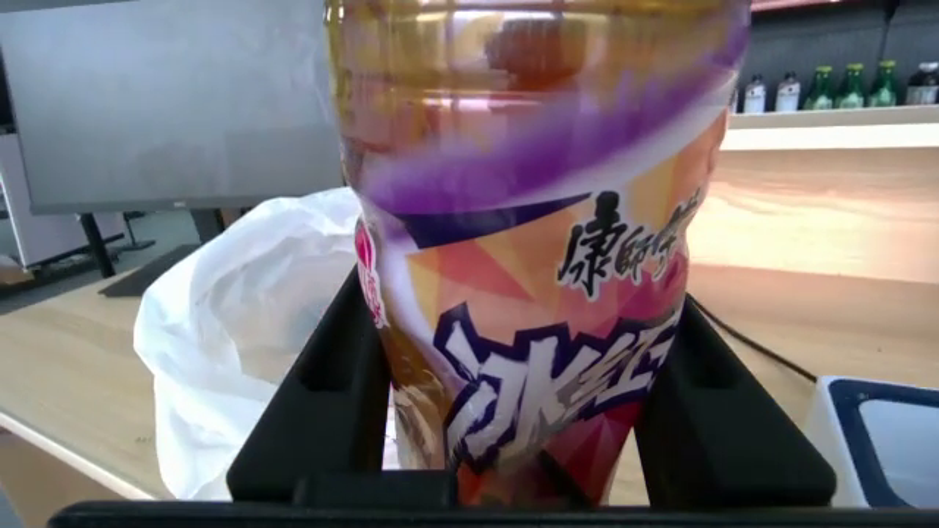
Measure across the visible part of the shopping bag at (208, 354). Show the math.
True size ≈ 21.5 cm
Endpoints: (156, 452), (292, 198)
Size in the image = √((292 - 156)² + (452 - 198)²) = 288 px
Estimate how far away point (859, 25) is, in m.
1.425
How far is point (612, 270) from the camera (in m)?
0.068
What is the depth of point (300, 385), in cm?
7.9
